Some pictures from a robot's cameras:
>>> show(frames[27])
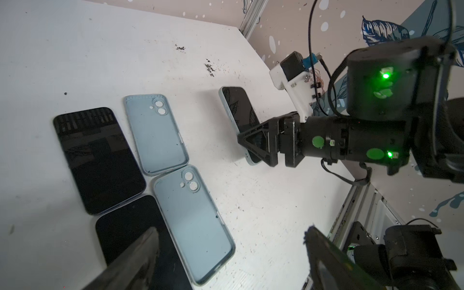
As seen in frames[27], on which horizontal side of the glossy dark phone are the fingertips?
right
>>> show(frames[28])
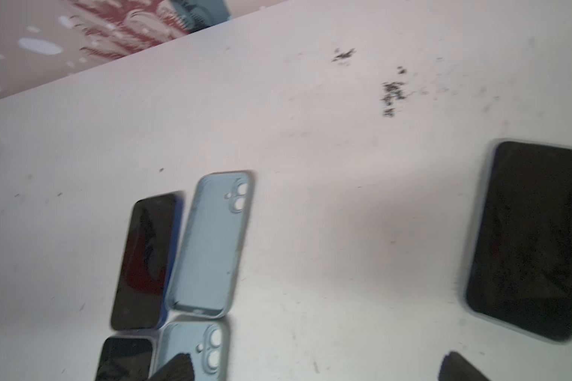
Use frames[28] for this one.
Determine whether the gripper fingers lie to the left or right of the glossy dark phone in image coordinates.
left
